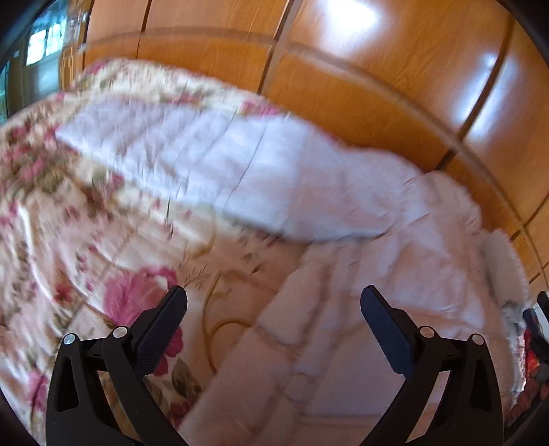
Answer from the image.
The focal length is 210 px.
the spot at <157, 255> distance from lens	13.9 cm
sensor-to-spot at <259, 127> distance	24.3 cm
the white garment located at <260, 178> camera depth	18.8 cm
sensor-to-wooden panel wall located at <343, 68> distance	29.7 cm
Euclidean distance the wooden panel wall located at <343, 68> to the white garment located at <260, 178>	31.1 cm
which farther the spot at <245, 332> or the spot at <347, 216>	The spot at <347, 216>
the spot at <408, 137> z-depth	33.2 cm
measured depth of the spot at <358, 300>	13.5 cm
